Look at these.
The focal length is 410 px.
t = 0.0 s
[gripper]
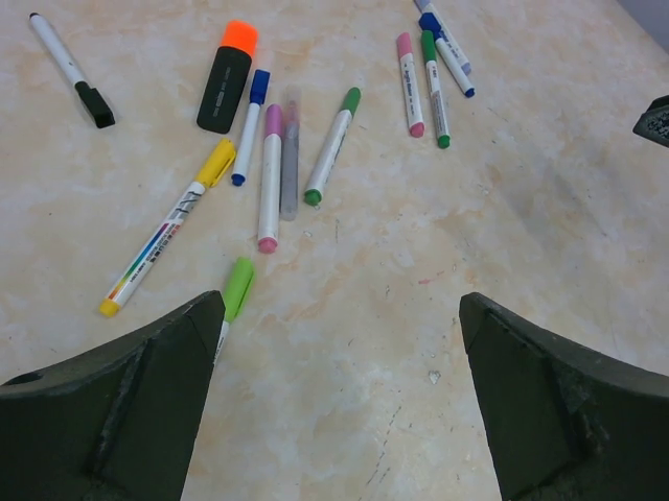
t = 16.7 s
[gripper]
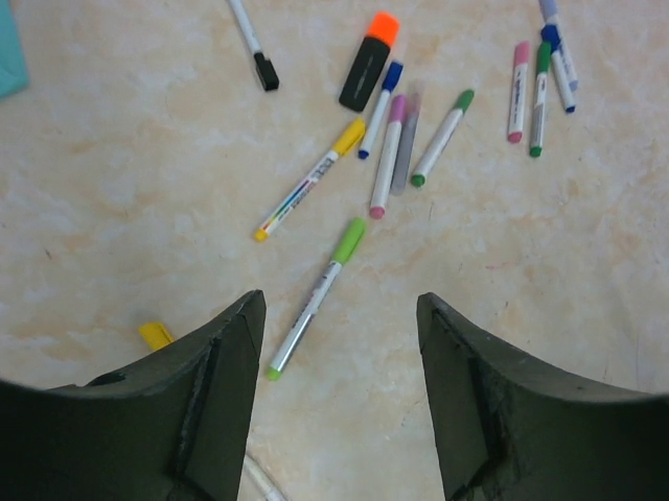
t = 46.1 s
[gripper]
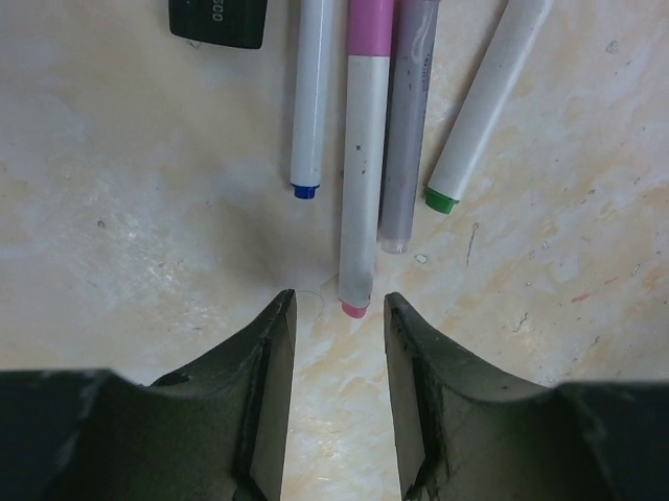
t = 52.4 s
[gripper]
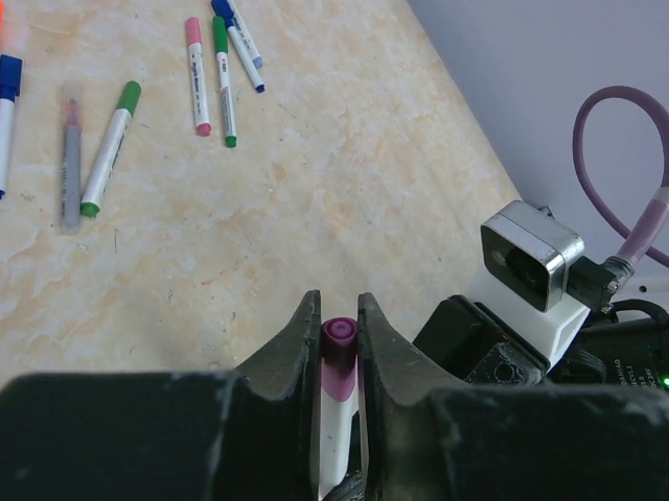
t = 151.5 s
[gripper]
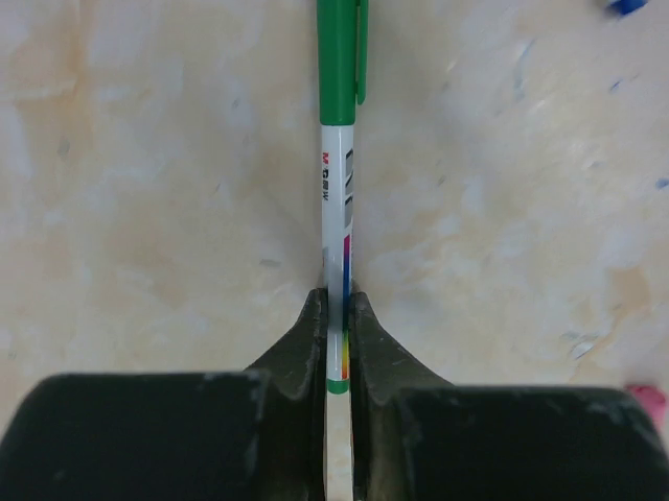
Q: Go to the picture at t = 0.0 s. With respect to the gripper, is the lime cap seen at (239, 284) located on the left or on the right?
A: Left, judging by the image.
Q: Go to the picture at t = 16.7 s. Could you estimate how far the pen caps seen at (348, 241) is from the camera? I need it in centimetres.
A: I'd estimate 32.5 centimetres.
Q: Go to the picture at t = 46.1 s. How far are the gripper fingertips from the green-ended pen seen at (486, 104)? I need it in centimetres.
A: 8.3 centimetres away.
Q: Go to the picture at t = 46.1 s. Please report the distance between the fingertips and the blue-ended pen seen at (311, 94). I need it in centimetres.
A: 7.2 centimetres.
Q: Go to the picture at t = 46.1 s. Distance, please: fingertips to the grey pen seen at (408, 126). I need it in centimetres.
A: It measures 6.6 centimetres.
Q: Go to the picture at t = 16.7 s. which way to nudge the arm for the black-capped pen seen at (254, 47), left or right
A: I'd say left.
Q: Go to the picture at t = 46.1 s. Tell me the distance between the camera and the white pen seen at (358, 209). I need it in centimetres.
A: Its depth is about 14.0 centimetres.
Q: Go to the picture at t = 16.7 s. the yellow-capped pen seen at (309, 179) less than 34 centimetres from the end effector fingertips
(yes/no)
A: Yes
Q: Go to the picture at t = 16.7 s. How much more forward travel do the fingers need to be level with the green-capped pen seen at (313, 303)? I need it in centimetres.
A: Around 8.6 centimetres forward.
